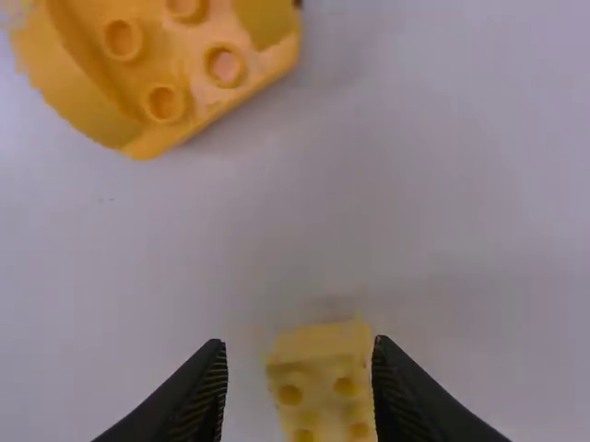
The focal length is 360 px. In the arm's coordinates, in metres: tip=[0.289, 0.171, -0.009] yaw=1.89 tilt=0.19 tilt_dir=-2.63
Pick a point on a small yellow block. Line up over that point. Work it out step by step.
Small yellow block: pixel (318, 372)
Spot straight below the gripper: (301, 306)
Error right in the image ≈ 0.006 m
Error up in the image ≈ -0.010 m
Image right, in the arm's axes = (cos(yaw), sin(yaw)) = (cos(1.89), sin(1.89)) = (-0.314, 0.949)
Image up, in the arm's axes = (-sin(yaw), cos(yaw)) = (-0.949, -0.314)
Move = error right × image right + error up × image up = 0.006 × (-0.314, 0.949) + (-0.010) × (-0.949, -0.314) = (0.008, 0.009) m
New position = tip + move = (0.289, 0.171) + (0.008, 0.009) = (0.297, 0.180) m
Distance to move = √(0.008² + 0.009²) = 0.012 m
Lined up before moving (within 0.02 m)? 0.012 < 0.02, so yes
